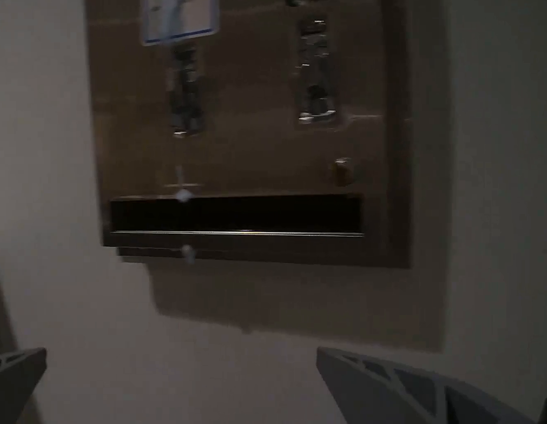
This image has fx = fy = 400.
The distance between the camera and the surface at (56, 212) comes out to 20.9 inches.
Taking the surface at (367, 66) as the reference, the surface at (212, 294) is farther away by 4.9 inches.
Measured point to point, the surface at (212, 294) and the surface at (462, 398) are 16.0 inches apart.
